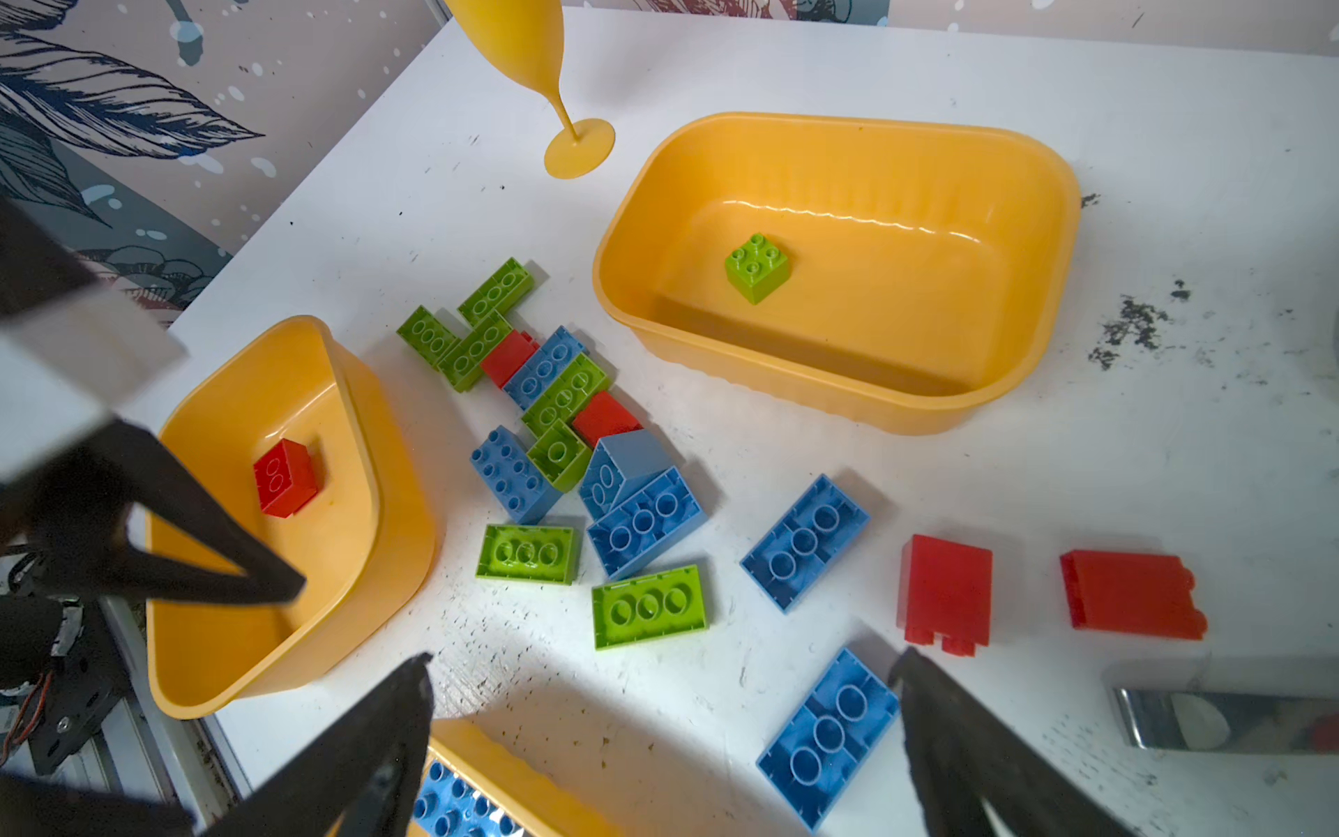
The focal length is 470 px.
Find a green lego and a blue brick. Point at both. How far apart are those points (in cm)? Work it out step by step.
Green lego: pixel (644, 608), depth ≈ 26.5 cm
Blue brick: pixel (657, 515), depth ≈ 27.5 cm
Gap across the image ≈ 4.7 cm
Depth gap = 27.5 − 26.5 = 1.0 cm
Total distance = √(gap across the image² + depth gap²) = √(4.7² + 1.0²) = 4.8 cm
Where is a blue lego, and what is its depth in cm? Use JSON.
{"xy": [839, 725], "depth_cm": 20.7}
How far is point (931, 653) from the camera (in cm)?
22.6
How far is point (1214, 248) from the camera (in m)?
0.260
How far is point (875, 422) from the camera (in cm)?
25.6
